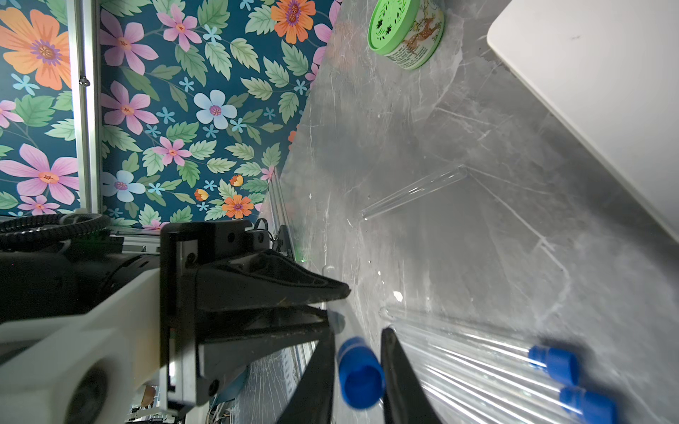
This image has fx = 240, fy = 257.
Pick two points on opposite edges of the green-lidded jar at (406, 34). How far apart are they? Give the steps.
Physical span ~ 7.7 cm
Edges: (368, 34), (442, 34)
Apparent span = 442 - 368 = 74 px
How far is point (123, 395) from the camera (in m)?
0.090
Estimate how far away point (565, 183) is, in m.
0.148
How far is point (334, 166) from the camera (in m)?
0.397
